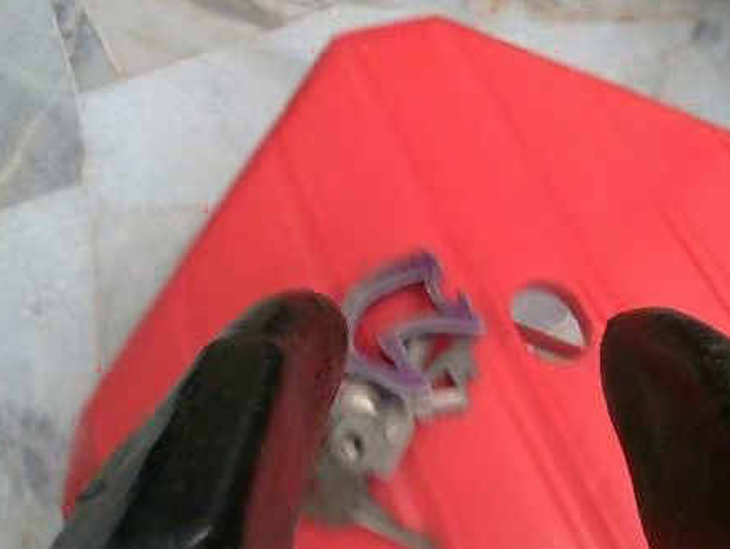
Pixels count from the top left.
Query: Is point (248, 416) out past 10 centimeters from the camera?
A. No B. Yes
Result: A
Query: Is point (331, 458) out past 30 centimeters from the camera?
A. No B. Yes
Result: A
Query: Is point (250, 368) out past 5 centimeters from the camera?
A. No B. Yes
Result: B
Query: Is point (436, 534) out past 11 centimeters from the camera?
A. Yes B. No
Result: A
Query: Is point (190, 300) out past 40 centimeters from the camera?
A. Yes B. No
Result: B
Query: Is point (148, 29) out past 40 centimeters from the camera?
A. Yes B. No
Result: A
